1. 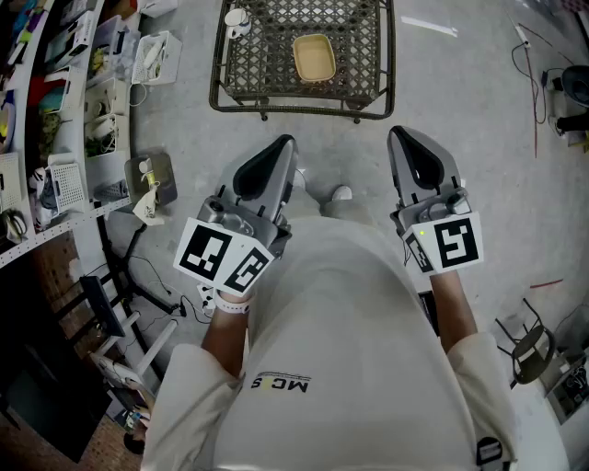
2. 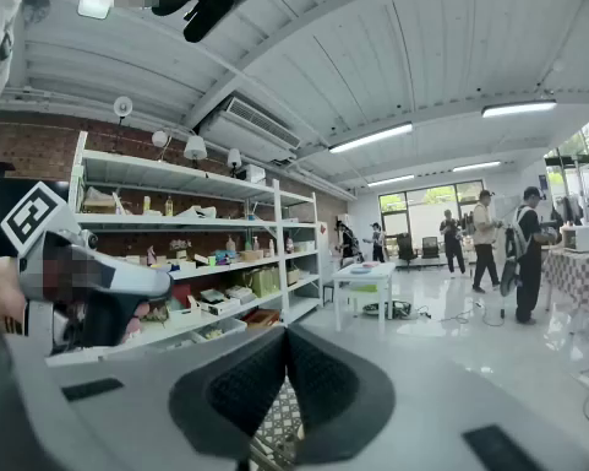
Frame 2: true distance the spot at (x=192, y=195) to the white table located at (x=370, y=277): 221 centimeters
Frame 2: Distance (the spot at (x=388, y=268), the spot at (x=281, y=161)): 256 centimeters
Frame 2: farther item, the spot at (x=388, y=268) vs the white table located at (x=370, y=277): The spot at (x=388, y=268)
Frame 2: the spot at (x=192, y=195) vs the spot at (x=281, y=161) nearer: The spot at (x=192, y=195)
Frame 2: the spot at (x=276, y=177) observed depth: 348 centimeters
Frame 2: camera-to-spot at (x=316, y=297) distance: 317 centimeters
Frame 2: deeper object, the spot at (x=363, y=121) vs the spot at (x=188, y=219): The spot at (x=363, y=121)
